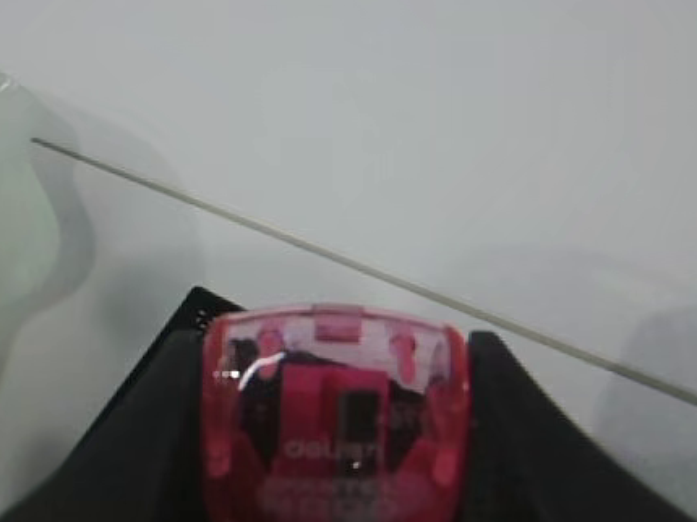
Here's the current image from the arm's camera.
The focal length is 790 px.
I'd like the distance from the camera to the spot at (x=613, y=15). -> roughly 42.1 centimeters
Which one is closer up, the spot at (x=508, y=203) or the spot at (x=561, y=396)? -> the spot at (x=561, y=396)
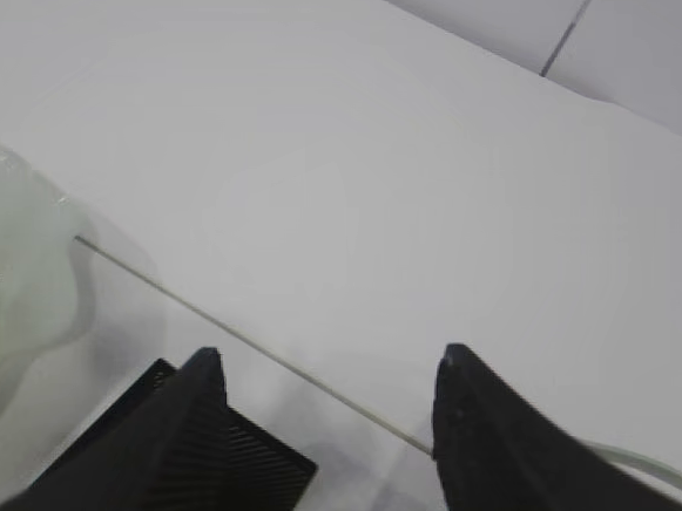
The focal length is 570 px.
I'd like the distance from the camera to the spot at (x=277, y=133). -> roughly 51.0 centimeters
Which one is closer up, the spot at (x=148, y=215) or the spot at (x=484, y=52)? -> the spot at (x=148, y=215)
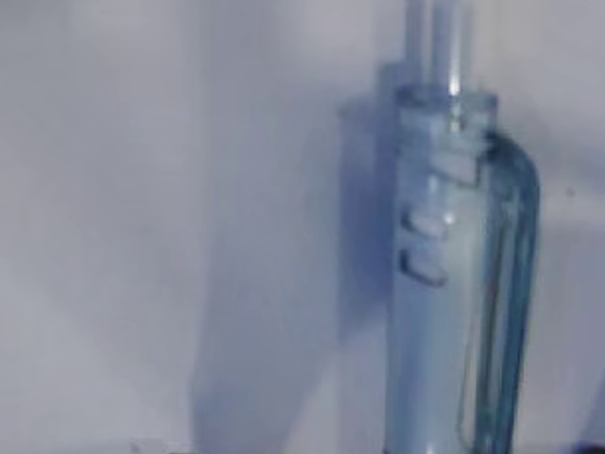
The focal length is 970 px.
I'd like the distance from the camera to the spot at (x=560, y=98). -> roughly 10.2 centimeters
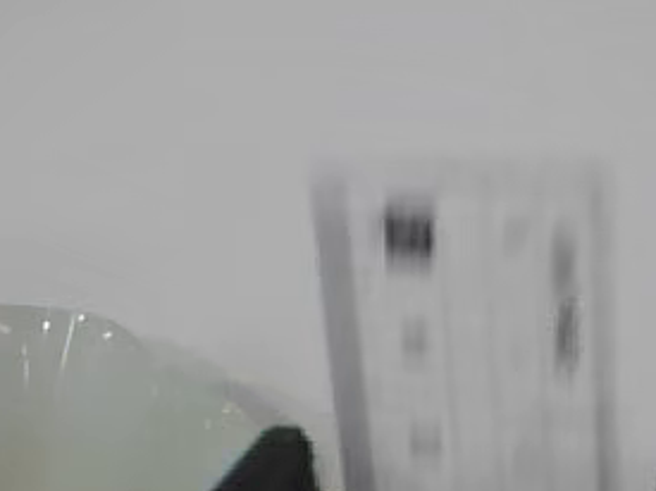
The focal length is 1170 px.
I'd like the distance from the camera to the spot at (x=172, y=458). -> roughly 31.9 centimeters
